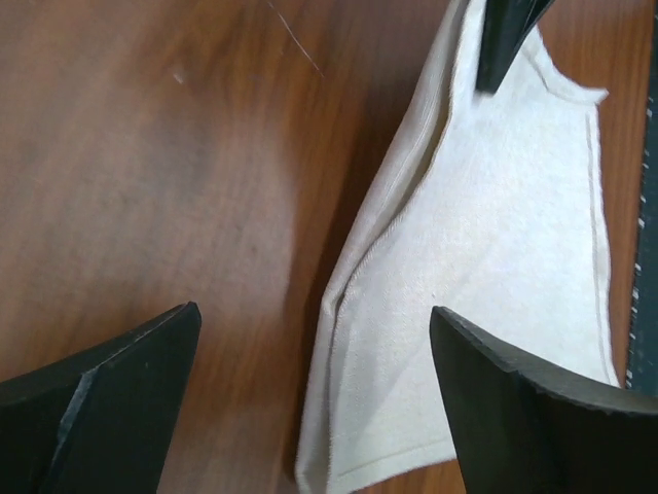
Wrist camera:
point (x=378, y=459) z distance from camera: 8.1 in
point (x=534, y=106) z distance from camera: 11.3 in
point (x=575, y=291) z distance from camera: 11.6 in
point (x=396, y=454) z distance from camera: 8.3 in
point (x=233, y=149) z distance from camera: 7.4 in
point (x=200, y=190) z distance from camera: 7.0 in
